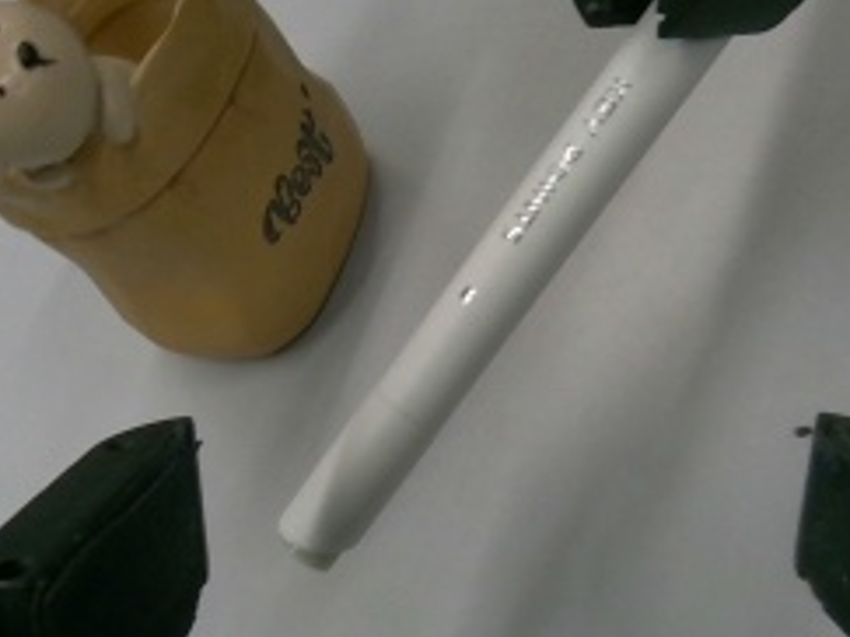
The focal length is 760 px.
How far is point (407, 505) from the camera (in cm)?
17.7
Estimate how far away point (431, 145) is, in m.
0.217
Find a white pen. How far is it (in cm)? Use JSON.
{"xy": [655, 68], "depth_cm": 10.7}
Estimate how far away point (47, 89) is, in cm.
12.9
